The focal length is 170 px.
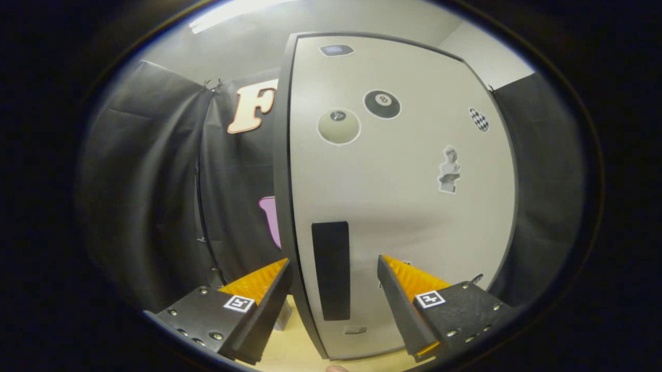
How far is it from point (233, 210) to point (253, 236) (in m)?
0.15

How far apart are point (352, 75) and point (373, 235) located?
0.24 metres

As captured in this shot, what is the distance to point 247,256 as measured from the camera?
61.0 centimetres

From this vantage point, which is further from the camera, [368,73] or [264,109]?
[264,109]

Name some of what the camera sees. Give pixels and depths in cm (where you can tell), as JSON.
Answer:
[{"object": "black eight ball", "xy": [383, 103], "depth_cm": 18.8}, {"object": "cream ball", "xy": [339, 126], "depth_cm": 18.5}, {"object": "cabinet door", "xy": [399, 207], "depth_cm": 18.5}, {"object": "bright ceiling light", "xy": [232, 13]}, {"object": "dark tag", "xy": [337, 49]}, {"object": "pale wooden tabletop", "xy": [290, 353]}]

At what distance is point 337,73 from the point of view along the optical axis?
188 millimetres

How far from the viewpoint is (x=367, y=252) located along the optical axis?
18.2 centimetres

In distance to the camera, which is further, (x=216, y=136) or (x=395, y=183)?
(x=216, y=136)

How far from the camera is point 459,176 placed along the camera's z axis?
188 millimetres

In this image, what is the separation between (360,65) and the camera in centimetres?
19.0

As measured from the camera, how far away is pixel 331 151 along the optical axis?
0.18 meters

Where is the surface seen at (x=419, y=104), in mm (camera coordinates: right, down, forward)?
(121, -132, 190)

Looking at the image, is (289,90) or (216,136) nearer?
(289,90)

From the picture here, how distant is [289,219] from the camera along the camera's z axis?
17.7 centimetres

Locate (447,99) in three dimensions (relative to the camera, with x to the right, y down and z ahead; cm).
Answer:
(18.4, -16.4, 19.2)

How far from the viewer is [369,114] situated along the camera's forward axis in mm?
187

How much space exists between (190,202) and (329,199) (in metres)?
0.78

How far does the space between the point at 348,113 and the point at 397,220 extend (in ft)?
0.51
